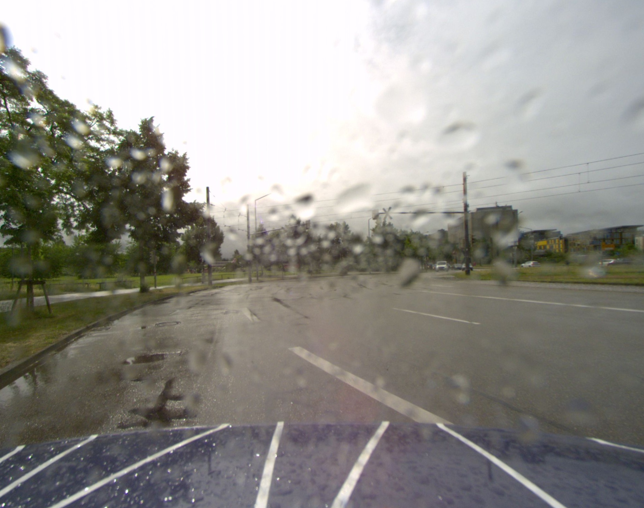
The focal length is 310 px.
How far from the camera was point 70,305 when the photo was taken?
1343 centimetres

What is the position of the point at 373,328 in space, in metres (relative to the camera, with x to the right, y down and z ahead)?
(1.22, 1.85, 7.85)

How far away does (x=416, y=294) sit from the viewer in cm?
1509

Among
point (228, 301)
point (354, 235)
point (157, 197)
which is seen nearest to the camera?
point (228, 301)

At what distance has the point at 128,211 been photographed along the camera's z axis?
19.2 metres

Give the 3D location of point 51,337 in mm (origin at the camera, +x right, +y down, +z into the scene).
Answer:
(-6568, 2011, 6643)

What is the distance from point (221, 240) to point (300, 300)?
31158 millimetres

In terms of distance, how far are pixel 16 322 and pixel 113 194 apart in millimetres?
10914

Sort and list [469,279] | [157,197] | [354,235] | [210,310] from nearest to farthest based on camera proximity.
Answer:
1. [210,310]
2. [157,197]
3. [469,279]
4. [354,235]

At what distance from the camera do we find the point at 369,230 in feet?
185

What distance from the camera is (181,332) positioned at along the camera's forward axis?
762 centimetres

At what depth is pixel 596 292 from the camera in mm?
13469

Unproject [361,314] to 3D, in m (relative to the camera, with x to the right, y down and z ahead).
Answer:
(1.14, 1.88, 9.80)

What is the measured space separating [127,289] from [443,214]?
28.8 metres

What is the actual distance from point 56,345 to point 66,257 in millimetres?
62417

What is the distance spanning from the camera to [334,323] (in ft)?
28.2

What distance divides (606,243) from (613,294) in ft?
217

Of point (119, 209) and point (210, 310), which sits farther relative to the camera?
point (119, 209)

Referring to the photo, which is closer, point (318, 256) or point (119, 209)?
point (119, 209)

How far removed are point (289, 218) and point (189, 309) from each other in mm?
34940

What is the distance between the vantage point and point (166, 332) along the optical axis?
7.68 m

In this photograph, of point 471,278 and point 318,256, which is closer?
point 471,278

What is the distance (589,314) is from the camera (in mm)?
8997
